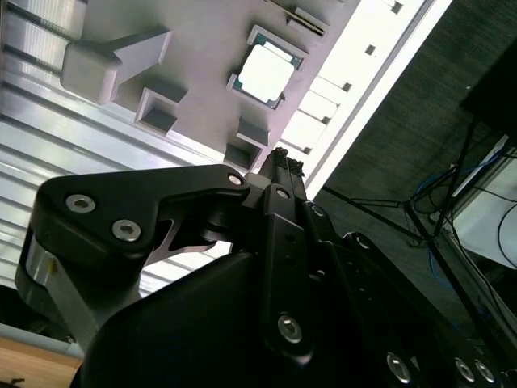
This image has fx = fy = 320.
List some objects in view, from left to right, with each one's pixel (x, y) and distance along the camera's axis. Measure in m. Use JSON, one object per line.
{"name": "blue cable", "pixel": [431, 259], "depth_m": 1.534}
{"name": "black tripod stand", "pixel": [503, 316], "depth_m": 0.951}

